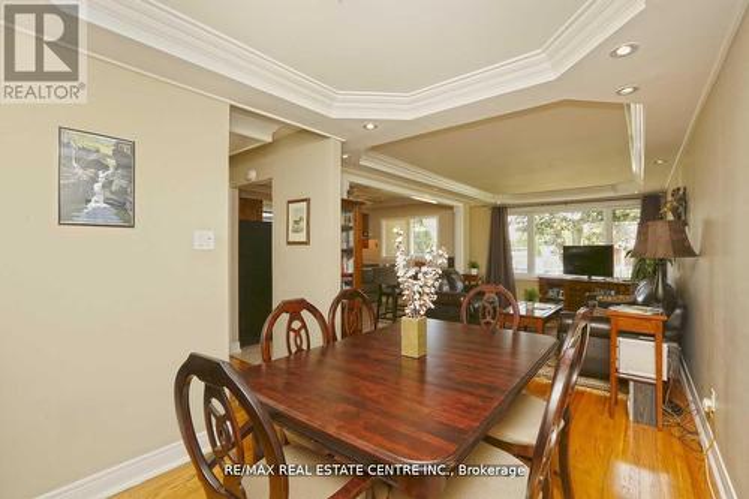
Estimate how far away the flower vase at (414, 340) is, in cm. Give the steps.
Endpoints: (413, 317), (413, 358)
Real span ≈ 20.1 cm
Span in pixels = 358 - 317 = 41 px
Focal length ≈ 350 px
Depth = focal length × real span / span in pixels = 350 × 20.1 / 41 = 171.6 cm
